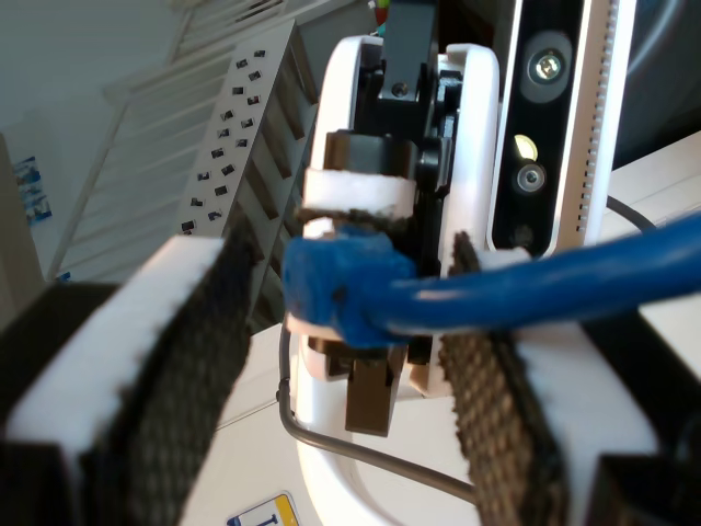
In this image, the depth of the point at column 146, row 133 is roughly 4.61 m.
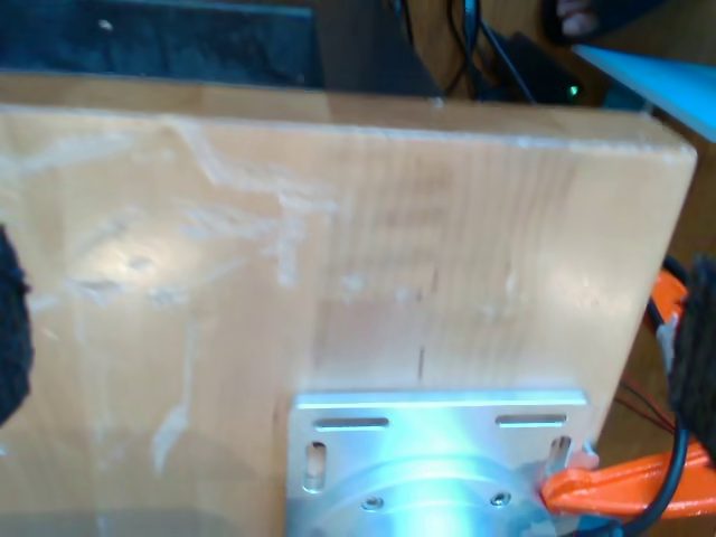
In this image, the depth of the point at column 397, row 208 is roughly 0.25 m.
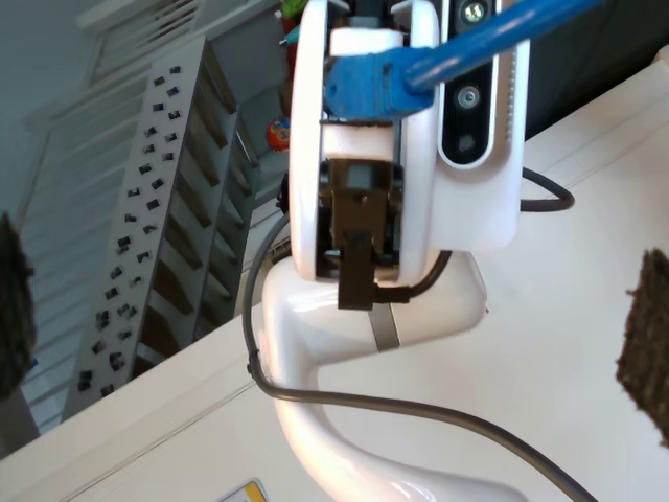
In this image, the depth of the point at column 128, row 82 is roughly 4.68 m.
